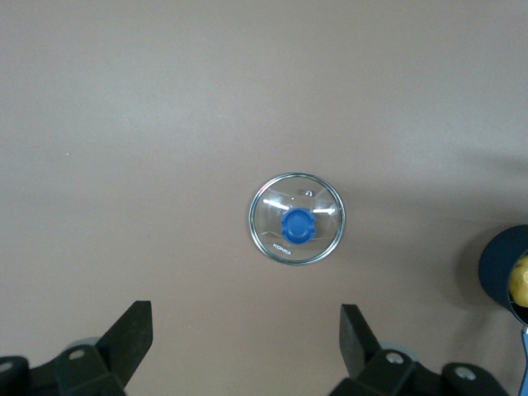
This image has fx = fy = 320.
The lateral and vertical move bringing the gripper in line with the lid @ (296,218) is fifty-nine millimetres to the right and two millimetres up.
